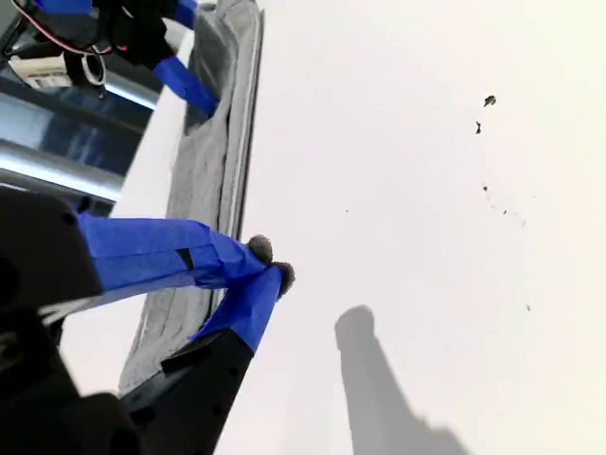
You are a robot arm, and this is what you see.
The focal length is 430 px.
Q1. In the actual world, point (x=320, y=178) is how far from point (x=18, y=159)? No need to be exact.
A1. 2796 mm

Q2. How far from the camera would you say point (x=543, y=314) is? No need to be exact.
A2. 106 mm

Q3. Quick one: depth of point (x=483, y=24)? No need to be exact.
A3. 150 mm

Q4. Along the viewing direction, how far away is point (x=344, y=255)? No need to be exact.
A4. 176 mm

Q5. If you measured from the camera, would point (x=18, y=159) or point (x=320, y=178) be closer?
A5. point (x=320, y=178)

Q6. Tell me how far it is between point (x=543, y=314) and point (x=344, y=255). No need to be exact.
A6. 82 mm

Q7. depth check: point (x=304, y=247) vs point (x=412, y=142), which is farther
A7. point (x=304, y=247)

